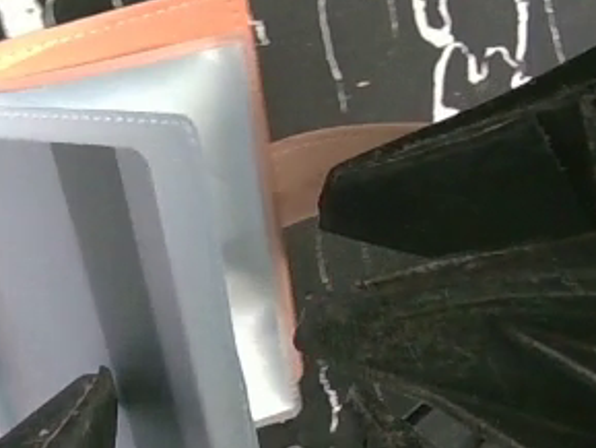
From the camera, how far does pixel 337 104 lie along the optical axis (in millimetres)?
238

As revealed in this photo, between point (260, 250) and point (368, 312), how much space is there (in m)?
0.047

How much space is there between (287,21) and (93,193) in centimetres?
10.6

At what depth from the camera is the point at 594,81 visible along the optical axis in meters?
0.151

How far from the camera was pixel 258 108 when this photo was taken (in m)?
0.178

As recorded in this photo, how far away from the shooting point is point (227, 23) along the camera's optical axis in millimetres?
178

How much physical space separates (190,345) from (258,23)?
0.106 m

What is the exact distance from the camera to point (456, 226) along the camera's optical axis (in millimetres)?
175

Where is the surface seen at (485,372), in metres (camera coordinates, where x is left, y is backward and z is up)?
(-0.033, -0.142, -0.026)

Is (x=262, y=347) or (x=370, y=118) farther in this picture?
(x=370, y=118)

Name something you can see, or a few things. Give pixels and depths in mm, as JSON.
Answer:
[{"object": "grey card", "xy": [114, 333], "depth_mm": 137}]

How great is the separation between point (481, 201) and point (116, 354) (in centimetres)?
8.0

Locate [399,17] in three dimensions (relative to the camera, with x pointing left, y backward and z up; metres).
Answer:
(-0.030, -0.250, 0.061)

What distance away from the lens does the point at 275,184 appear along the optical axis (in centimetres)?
19.1

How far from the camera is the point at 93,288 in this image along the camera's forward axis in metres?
0.135

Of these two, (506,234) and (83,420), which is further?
(506,234)

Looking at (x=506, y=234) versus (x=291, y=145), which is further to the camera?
(x=291, y=145)

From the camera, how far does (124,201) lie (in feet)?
0.405
